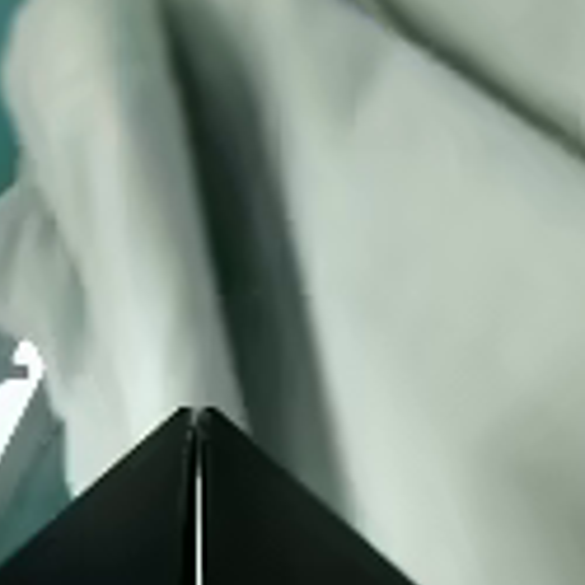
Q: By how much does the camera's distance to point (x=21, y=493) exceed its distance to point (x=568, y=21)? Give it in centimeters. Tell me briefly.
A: By about 15.3 centimetres.
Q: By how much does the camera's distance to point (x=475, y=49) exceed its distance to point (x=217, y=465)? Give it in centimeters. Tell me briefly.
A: By about 8.8 centimetres.
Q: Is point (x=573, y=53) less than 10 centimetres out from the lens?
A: no
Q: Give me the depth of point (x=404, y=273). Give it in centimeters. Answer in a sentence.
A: I'd estimate 22.4 centimetres.
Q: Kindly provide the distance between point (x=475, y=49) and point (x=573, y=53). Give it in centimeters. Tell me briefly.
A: Best guess: 2.2 centimetres.
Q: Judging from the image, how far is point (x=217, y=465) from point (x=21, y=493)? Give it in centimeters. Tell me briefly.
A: Straight line: 24.7 centimetres.
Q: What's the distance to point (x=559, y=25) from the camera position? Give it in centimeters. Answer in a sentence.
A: It's roughly 21.6 centimetres from the lens.
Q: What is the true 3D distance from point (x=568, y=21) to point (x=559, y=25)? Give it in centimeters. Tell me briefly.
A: About 0.2 centimetres apart.
